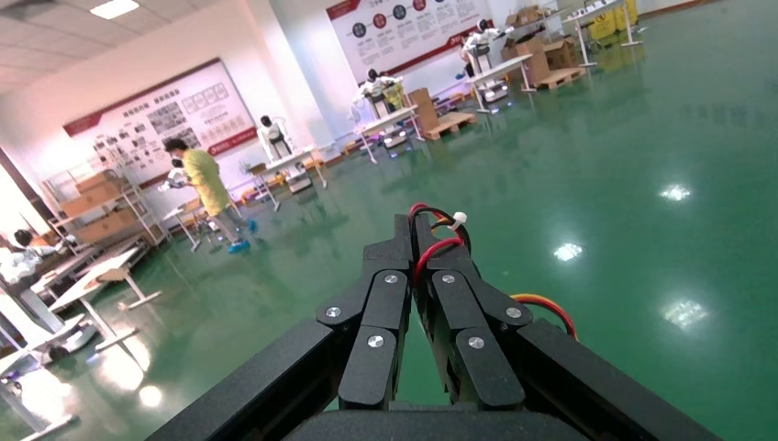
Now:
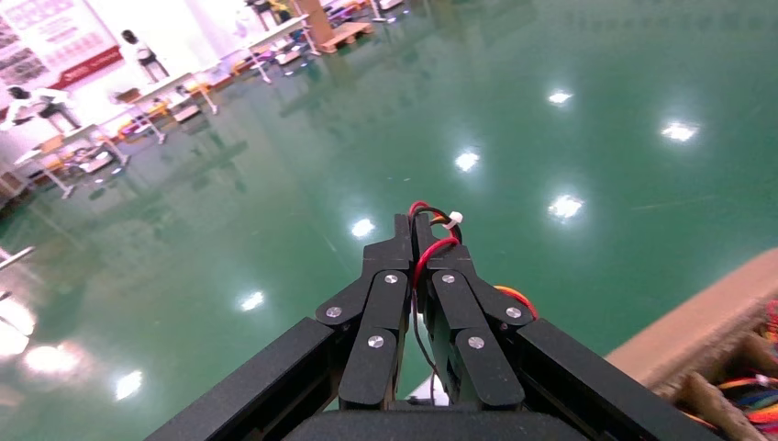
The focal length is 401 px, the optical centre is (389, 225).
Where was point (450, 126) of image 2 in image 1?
[550, 218]
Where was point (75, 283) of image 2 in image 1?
[189, 329]
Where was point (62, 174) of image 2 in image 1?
[193, 229]
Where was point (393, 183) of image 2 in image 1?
[488, 271]
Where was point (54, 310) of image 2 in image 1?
[166, 352]
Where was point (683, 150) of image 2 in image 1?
out of view
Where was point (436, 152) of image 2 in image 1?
[535, 243]
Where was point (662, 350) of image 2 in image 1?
out of view
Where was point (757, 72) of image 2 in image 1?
out of view
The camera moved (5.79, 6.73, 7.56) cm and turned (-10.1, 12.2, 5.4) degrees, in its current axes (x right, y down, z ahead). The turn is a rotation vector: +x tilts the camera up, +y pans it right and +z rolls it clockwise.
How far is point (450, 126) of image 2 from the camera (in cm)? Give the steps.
Match in image 1: (550, 218)
Lens distortion: small
With the camera's turn undone = (550, 218) rotated by (10.1, -12.2, -5.4) degrees = (455, 138)
Disparity in y = 138 - 126 = 12 px
Pixels from centre = 138 - 225 = -87 px
Depth = (focal length * move down - pixels from centre * move ahead) / disparity = (401 * 6.73 - (-87) * 7.56) / 12 = (2698.73 - (-657.72)) / 12 = 3356.45 / 12 = 279.7 cm
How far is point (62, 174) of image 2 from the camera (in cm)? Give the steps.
Match in image 1: (193, 229)
Lens distortion: small
With the camera's turn undone = (193, 229) rotated by (10.1, -12.2, -5.4) degrees = (68, 179)
Disparity in x = 68 - 62 = 6 px, too small to triangulate
Depth ~ 572.5 cm
